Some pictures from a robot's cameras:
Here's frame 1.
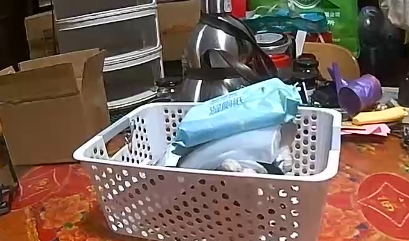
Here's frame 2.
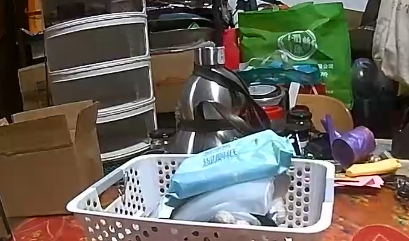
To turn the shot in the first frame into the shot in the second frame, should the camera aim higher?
yes
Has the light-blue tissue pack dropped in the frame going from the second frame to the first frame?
no
